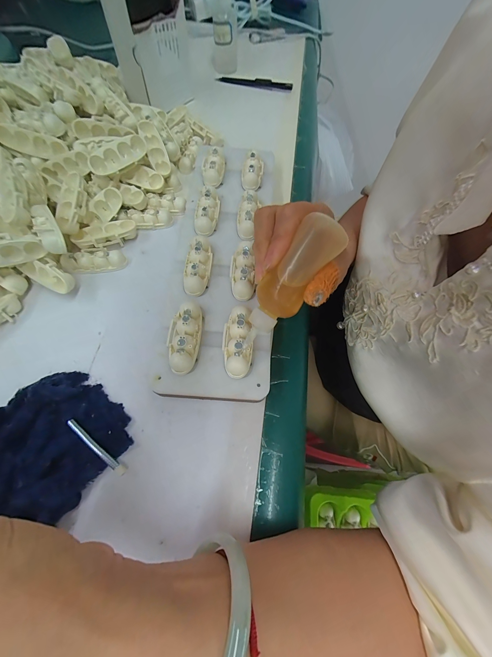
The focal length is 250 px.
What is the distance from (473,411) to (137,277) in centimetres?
31.3

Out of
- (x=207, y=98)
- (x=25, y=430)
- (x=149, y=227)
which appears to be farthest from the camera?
(x=207, y=98)

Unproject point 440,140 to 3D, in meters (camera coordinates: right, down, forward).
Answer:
(0.163, -0.158, 0.210)

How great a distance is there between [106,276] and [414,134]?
32.2 centimetres

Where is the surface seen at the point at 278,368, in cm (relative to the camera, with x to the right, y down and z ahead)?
(3.0, 3.6, 23.1)

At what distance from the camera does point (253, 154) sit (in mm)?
303

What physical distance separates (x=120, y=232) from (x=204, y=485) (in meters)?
0.25

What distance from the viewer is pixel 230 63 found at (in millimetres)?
446

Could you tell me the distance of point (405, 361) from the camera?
0.23 meters

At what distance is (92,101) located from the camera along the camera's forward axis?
28.7cm

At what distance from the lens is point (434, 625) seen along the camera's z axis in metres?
0.14

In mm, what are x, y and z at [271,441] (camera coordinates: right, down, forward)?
(21, 93, 206)

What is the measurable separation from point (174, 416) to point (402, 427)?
0.664ft

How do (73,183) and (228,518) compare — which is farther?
(73,183)

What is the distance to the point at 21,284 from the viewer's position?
237 mm

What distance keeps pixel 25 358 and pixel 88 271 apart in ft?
0.33

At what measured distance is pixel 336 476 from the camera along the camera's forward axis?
0.45m

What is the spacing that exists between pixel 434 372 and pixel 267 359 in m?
0.14

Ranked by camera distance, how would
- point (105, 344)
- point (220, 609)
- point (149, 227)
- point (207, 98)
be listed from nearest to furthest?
point (220, 609)
point (105, 344)
point (149, 227)
point (207, 98)

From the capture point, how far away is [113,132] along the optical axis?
0.28m

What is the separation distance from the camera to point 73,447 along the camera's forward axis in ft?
0.63

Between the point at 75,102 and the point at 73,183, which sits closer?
the point at 73,183

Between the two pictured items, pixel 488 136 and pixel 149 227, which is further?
pixel 149 227
